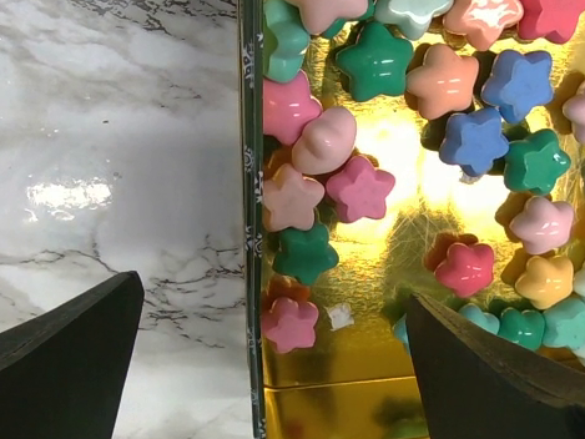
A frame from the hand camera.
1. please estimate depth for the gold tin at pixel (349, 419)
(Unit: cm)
19.5 centimetres from the camera.
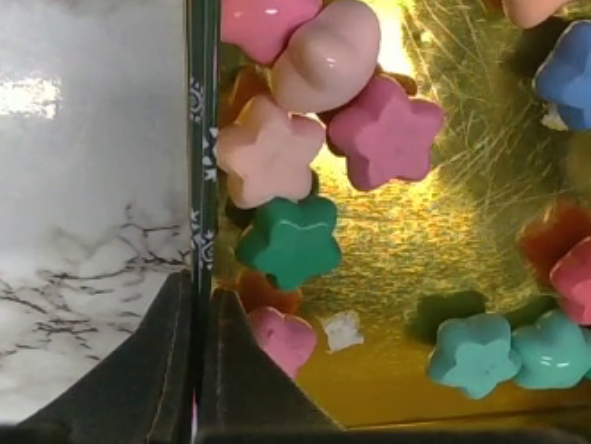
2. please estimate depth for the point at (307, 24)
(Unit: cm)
12.7 centimetres from the camera.
